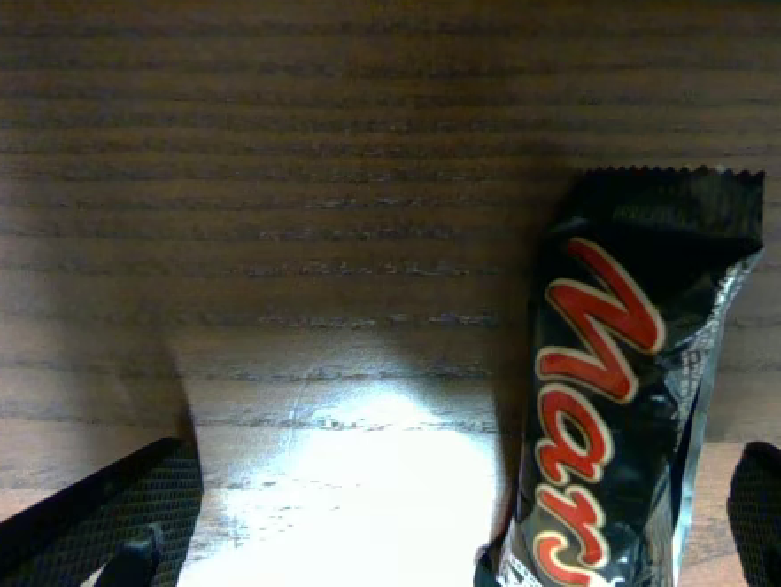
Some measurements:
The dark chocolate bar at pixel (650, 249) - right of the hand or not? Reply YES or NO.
YES
